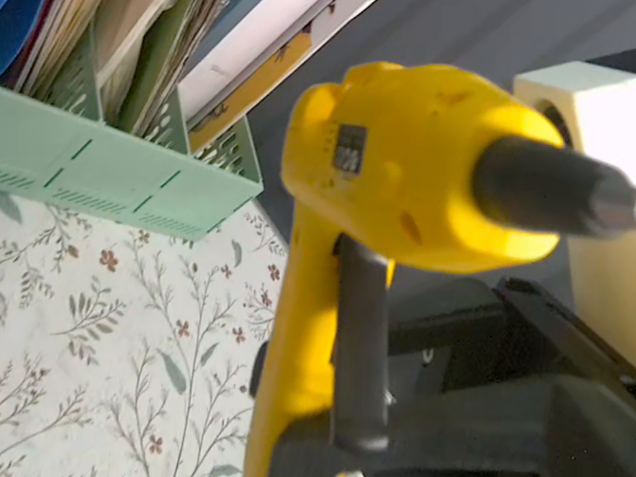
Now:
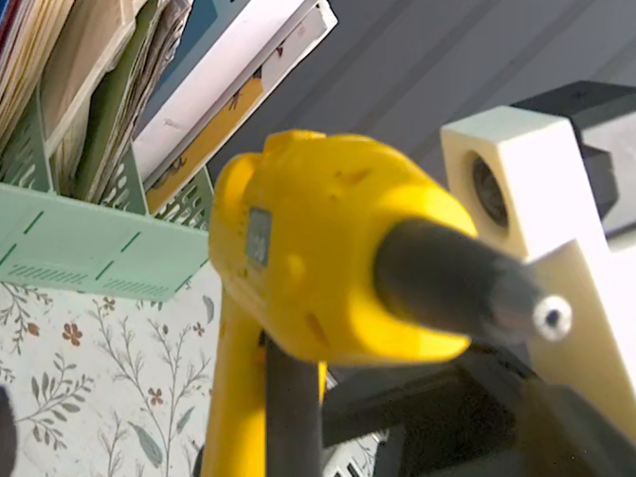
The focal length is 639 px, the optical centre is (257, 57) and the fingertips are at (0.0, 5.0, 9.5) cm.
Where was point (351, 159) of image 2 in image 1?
[450, 83]
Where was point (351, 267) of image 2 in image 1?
[451, 173]
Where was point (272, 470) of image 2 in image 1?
[340, 359]
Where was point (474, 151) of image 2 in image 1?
[547, 99]
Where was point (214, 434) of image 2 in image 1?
[281, 331]
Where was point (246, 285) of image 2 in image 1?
[332, 194]
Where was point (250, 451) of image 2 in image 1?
[318, 345]
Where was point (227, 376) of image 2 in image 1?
[298, 281]
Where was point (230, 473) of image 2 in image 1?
[297, 362]
